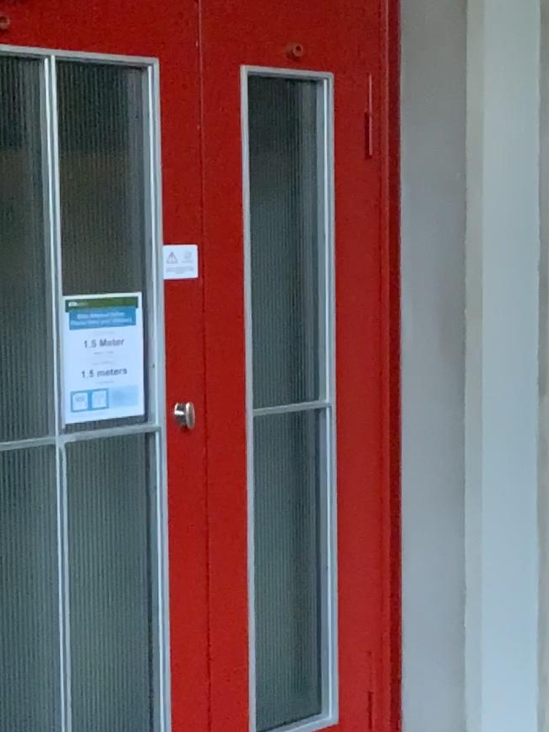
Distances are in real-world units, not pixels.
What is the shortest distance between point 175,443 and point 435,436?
0.77 m

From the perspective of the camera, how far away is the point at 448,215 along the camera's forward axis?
142 inches

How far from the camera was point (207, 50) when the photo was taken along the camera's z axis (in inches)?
129

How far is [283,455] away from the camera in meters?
3.61

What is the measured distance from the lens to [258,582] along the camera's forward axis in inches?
140

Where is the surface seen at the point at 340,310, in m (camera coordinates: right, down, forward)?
(0.18, -0.15, 3.64)

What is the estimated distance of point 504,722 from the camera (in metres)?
3.77

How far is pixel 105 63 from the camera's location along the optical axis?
3127mm

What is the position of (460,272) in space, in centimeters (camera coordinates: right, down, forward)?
(50, -25, 361)

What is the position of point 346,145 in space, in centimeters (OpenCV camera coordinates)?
(19, -59, 359)

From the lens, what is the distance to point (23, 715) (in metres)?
3.20

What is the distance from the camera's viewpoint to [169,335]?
130 inches

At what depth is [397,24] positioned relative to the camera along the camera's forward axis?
357 centimetres
